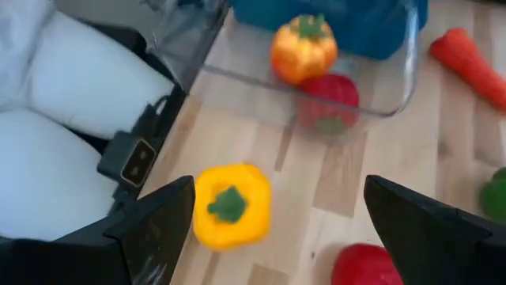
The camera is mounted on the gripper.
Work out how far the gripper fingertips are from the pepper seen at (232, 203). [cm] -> 11.1 cm
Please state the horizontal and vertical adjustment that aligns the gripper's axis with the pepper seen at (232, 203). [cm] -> left: 3.1 cm; down: 6.4 cm
